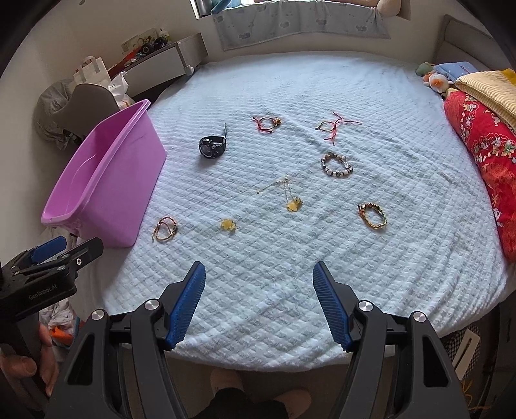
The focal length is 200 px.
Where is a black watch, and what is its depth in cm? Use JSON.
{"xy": [212, 146], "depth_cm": 45.2}
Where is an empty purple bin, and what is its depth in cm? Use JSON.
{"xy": [103, 180], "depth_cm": 27.6}
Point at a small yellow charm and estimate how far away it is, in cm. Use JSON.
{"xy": [228, 225], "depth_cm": 36.8}
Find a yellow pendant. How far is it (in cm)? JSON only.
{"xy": [292, 207], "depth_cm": 36.6}
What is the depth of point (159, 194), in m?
0.448
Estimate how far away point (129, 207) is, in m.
0.365
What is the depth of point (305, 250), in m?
0.318
